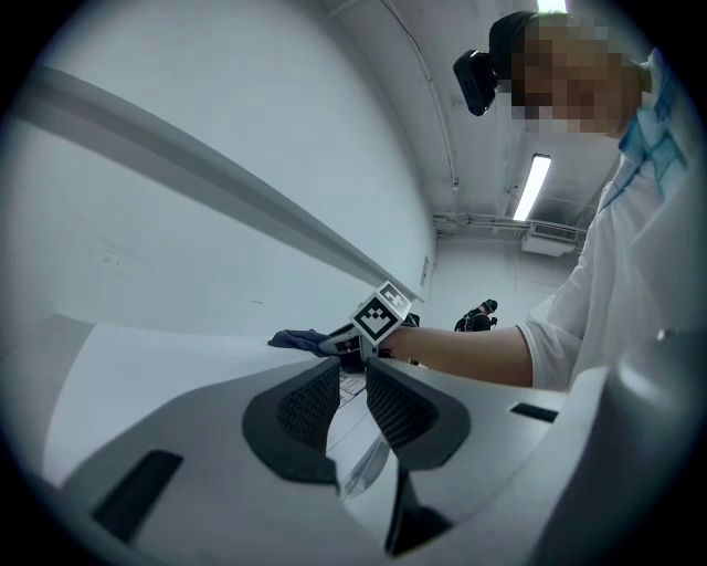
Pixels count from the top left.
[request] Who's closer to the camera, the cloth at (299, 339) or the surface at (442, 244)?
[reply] cloth at (299, 339)
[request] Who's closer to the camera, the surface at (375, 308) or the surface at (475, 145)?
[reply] surface at (375, 308)
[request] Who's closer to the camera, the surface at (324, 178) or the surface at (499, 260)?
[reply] surface at (324, 178)
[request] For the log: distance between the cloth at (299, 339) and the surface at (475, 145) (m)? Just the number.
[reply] 2.63
